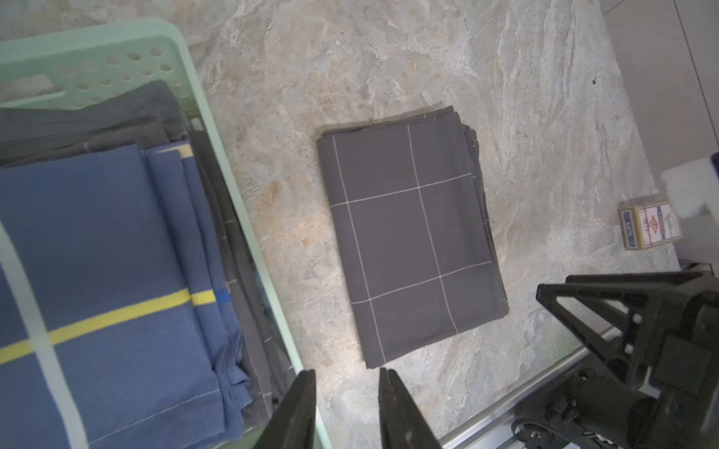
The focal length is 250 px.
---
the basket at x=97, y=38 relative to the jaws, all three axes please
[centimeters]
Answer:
left 16.5 centimetres; up 11.9 centimetres; forward 13.5 centimetres
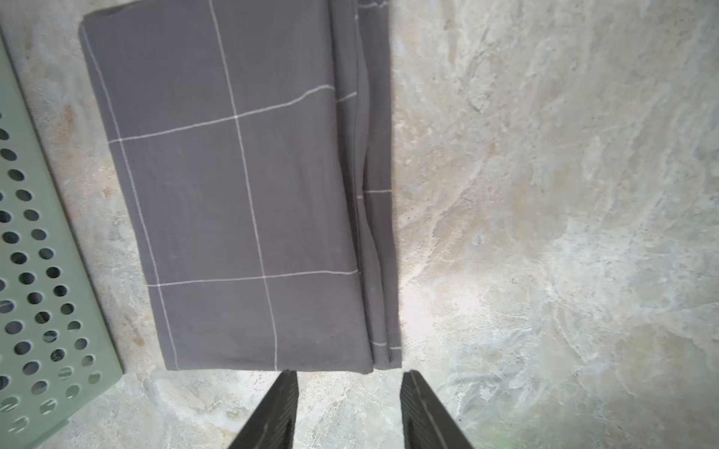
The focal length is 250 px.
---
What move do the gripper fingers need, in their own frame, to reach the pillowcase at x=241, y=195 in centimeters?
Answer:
left 8.0 centimetres; up 3.0 centimetres; forward 10.7 centimetres
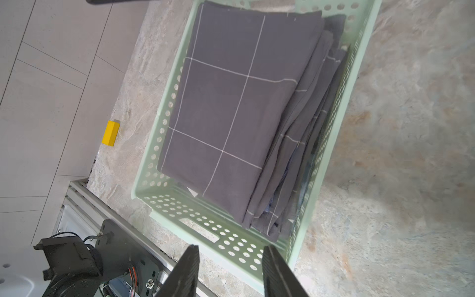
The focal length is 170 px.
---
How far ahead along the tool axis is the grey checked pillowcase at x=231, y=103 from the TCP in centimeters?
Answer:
about 16.0 centimetres
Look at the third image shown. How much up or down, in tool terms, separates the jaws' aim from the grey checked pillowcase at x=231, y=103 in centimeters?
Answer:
up 4.5 centimetres
